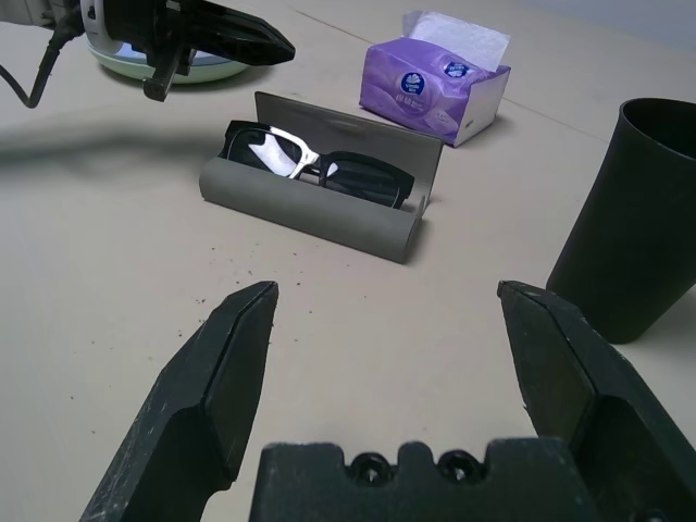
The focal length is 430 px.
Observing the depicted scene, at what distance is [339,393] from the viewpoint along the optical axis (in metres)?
0.20

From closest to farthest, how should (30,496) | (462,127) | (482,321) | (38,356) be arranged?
1. (30,496)
2. (38,356)
3. (482,321)
4. (462,127)

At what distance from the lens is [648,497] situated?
6.7cm

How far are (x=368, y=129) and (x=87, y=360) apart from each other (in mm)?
227

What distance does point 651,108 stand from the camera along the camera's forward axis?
0.22 m

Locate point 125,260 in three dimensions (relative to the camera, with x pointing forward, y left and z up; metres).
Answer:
(0.247, 0.126, 0.000)

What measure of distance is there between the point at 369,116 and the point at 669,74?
58.7cm

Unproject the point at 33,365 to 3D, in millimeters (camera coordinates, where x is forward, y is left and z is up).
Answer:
(190, 139, -48)

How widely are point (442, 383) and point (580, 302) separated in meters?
0.10

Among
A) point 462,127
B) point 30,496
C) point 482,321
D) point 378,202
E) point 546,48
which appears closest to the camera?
point 30,496

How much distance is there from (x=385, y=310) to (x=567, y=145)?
0.32 metres

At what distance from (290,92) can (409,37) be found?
13.6 cm

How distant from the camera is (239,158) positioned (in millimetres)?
301

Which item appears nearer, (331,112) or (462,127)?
(331,112)

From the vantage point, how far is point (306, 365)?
0.21 meters

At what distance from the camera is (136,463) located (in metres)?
0.07

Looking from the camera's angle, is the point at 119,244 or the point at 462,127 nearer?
the point at 119,244

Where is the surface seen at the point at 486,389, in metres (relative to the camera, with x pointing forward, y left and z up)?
(0.210, -0.071, -0.064)

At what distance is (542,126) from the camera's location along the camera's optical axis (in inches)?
18.55

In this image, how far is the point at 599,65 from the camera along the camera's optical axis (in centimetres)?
68.7

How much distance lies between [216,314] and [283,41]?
263 mm

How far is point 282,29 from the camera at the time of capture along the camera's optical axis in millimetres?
640

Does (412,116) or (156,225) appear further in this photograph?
(412,116)
